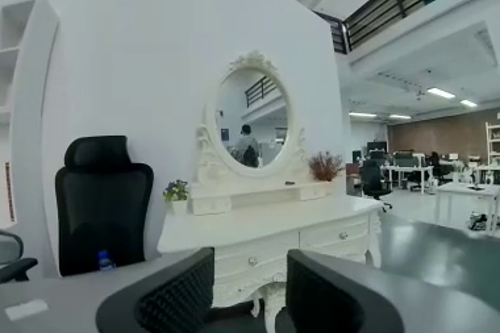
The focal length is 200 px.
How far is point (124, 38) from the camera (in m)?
0.848
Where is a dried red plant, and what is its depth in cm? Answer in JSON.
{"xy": [325, 165], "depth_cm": 111.9}
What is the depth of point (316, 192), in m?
1.056
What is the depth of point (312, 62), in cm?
124.9
